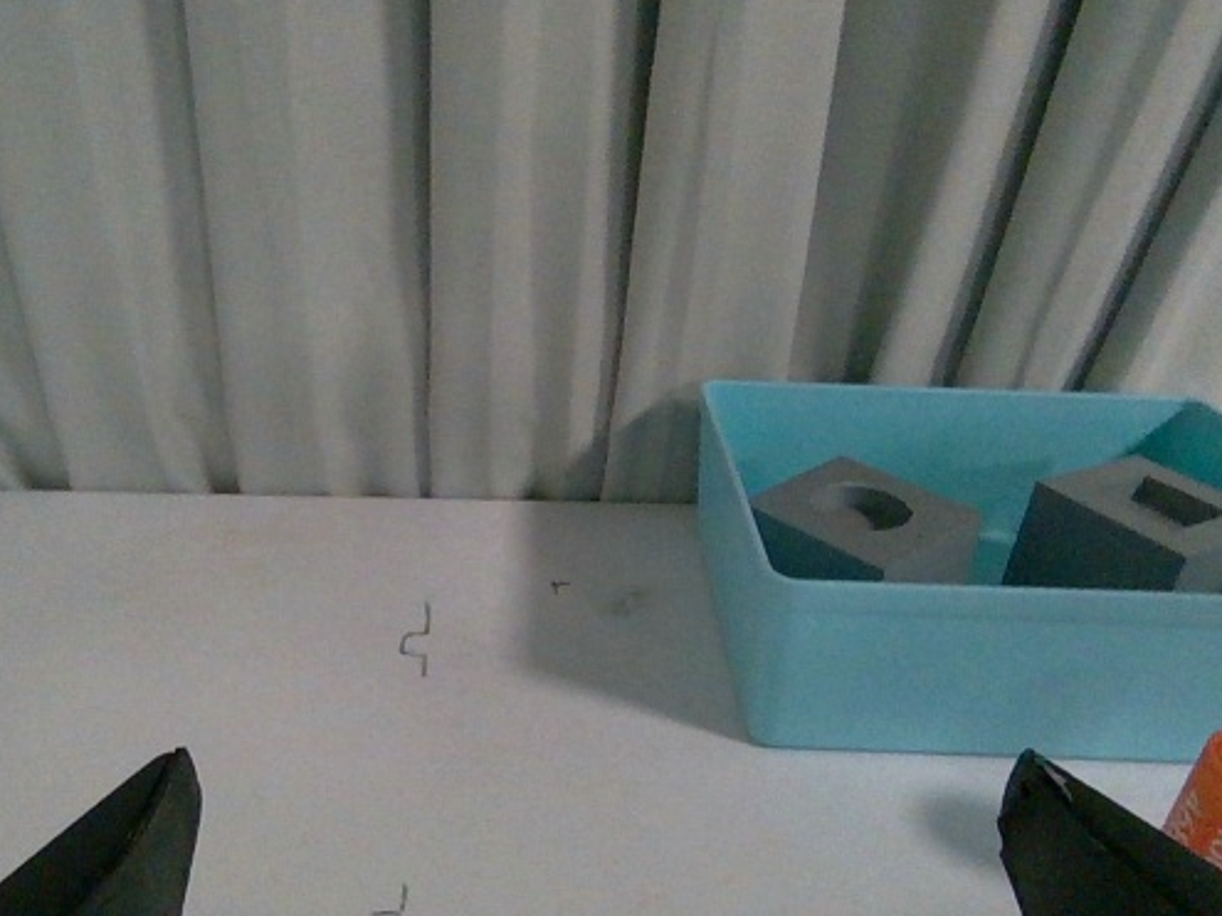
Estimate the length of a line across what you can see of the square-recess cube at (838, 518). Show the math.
Actual span ≈ 11.5 cm
Edge pixels: (753, 515), (978, 524)
Span in pixels = √((978 − 753)² + (524 − 515)²) = 225 px
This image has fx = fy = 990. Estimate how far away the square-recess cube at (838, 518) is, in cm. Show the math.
Distance = focal length × actual span ÷ span in pixels = 990 × 11.5 ÷ 225 = 50.6 cm
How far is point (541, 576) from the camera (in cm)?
60.9
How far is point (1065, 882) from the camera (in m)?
0.089
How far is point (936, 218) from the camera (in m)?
0.571
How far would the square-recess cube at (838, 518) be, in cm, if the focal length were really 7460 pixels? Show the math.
Distance = focal length × actual span ÷ span in pixels = 7460 × 11.5 ÷ 225 = 381.3 cm
